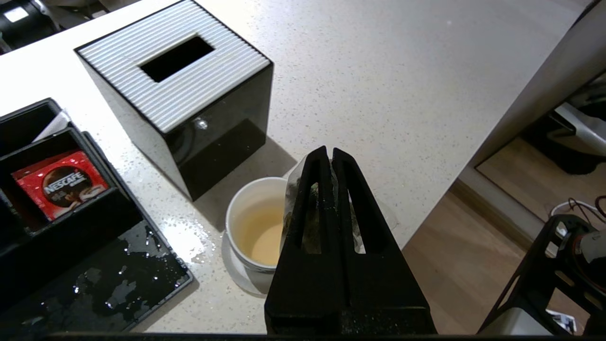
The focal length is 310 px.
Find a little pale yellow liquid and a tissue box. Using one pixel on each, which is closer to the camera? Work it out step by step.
Little pale yellow liquid: at (262, 219), depth: about 35.0 cm
Tissue box: at (182, 76), depth: about 28.6 cm
Depths: 28.6 < 35.0
Closer: tissue box
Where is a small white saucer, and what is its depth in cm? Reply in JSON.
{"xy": [253, 281], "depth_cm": 35.1}
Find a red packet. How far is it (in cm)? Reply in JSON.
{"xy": [59, 185], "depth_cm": 32.3}
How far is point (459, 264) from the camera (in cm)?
121.6
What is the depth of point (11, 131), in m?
0.31
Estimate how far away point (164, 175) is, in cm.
39.8
